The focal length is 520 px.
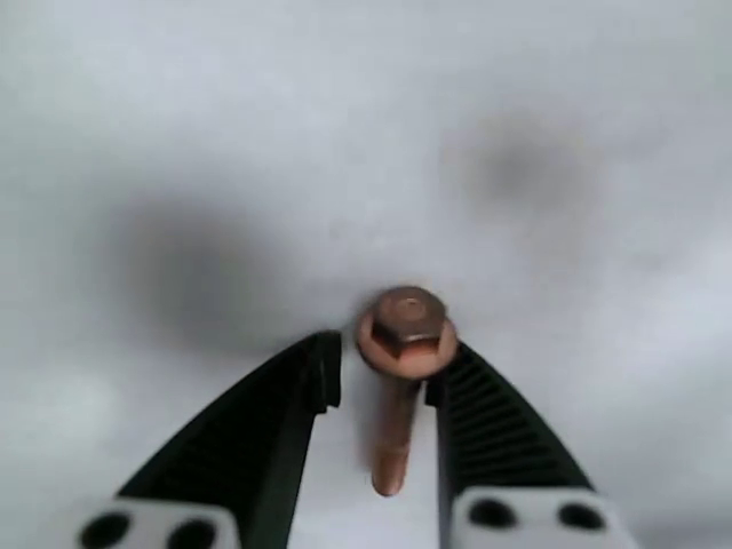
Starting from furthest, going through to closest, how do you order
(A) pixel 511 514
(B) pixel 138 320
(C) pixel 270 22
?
(B) pixel 138 320
(C) pixel 270 22
(A) pixel 511 514

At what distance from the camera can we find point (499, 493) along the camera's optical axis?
0.08 m

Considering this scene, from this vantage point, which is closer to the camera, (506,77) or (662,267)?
(506,77)

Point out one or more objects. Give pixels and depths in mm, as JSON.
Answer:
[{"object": "bolt", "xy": [406, 333], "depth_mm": 117}]

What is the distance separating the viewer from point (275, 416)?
100 millimetres

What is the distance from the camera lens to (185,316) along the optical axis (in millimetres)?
135

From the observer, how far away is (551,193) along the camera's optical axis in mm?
121

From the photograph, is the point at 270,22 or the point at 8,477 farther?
the point at 8,477

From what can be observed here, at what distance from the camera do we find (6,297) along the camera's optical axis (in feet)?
0.42

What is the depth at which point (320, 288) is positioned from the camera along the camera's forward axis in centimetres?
13.2

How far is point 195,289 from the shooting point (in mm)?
130

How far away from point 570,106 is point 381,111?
40 millimetres

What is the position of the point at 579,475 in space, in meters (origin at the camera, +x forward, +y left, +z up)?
(0.084, -0.035, -0.033)

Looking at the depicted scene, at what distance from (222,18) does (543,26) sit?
2.43 inches

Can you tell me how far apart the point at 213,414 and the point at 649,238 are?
11.0cm

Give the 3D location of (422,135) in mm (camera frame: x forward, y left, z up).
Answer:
(112, -12, 30)

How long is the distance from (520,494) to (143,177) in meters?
0.10

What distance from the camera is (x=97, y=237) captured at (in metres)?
0.12
